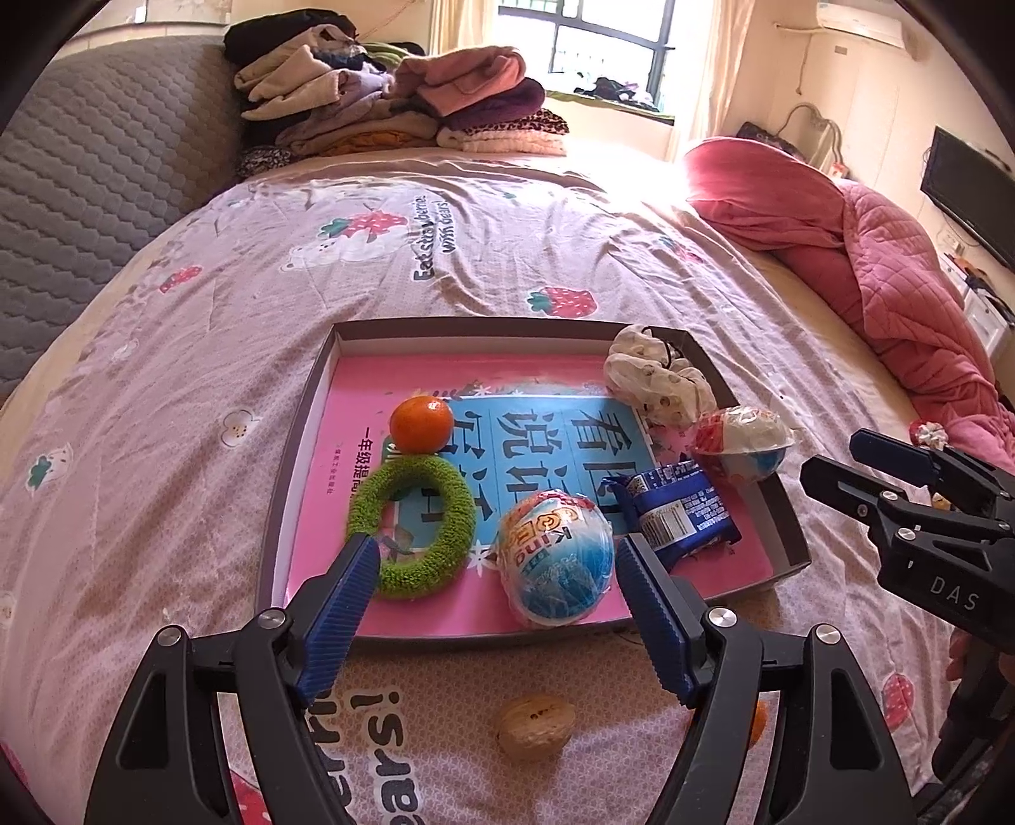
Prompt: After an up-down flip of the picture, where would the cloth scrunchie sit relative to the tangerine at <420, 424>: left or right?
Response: right

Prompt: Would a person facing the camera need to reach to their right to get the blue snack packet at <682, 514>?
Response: no

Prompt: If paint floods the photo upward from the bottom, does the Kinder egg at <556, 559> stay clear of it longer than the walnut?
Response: yes

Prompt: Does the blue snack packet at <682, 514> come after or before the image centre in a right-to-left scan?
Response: before

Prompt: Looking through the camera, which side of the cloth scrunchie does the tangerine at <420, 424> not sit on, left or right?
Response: right

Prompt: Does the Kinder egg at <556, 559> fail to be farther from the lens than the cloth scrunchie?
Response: yes

